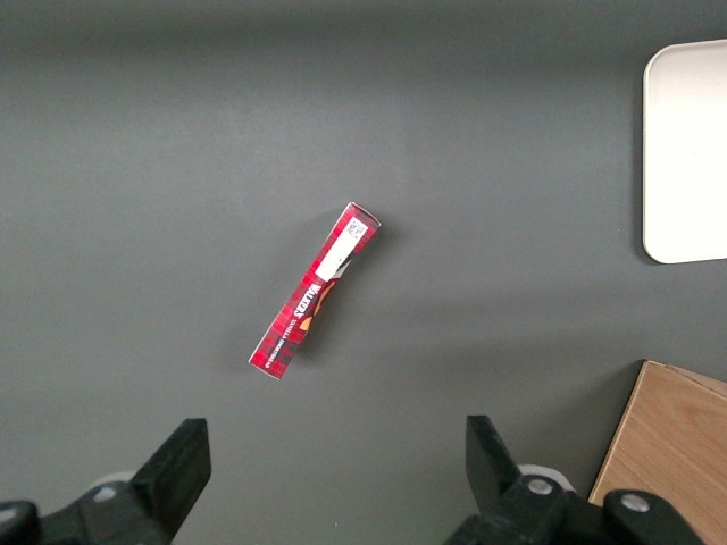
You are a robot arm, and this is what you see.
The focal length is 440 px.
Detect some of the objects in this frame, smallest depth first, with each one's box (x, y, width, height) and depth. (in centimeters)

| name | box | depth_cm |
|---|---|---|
| red plaid box | [249, 203, 132, 176] | 47.5 |
| white tray | [643, 40, 84, 223] | 53.2 |

